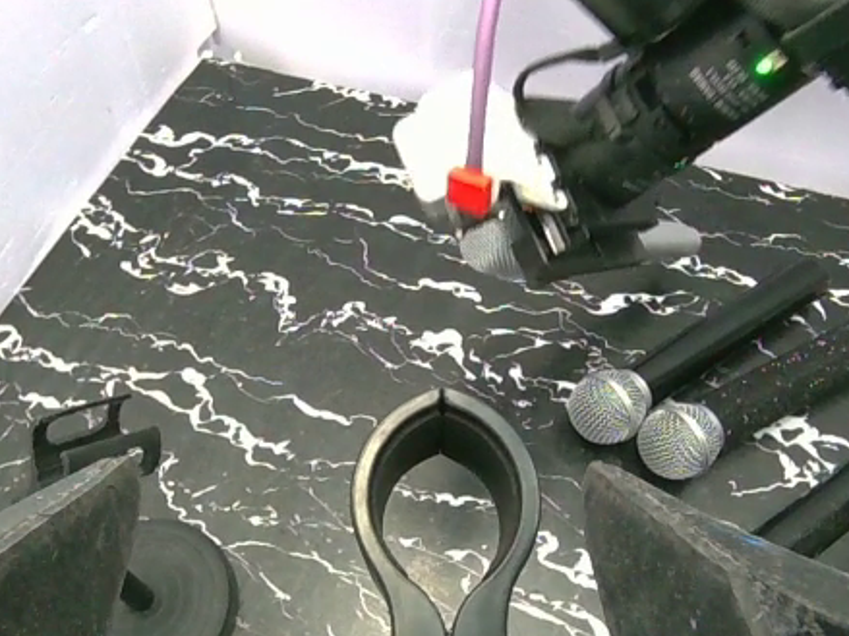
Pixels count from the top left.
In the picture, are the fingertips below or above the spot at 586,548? The fingertips appear above the spot at 586,548 in the picture.
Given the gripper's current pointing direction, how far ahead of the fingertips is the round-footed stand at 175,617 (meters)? Roughly 0.111 meters ahead of the tips.
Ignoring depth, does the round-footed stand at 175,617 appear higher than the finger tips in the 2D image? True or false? False.
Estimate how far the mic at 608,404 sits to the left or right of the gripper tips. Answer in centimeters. Best guess: 16.0 centimeters to the right.
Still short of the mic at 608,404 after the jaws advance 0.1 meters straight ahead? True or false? true
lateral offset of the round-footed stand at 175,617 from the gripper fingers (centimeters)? Maybe 12.0 centimeters to the left.
